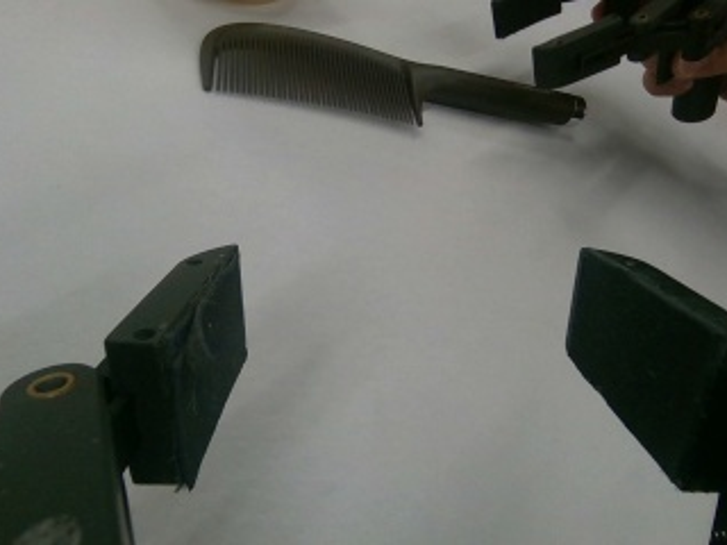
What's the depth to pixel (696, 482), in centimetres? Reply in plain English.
Pixel (696, 482) is at a depth of 7.6 cm.
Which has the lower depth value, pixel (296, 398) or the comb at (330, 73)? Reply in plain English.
Between pixel (296, 398) and the comb at (330, 73), the one that comes first in depth is pixel (296, 398).
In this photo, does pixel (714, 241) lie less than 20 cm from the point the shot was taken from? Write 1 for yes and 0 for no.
0
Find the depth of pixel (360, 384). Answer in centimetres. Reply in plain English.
From the lens, pixel (360, 384) is about 16.6 cm away.
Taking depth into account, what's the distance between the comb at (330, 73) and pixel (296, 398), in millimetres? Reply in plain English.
Measured in 3D, the distance from the comb at (330, 73) to pixel (296, 398) is 162 mm.
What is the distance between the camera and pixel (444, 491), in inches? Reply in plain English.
From where the picture was taken, pixel (444, 491) is about 6.2 in away.
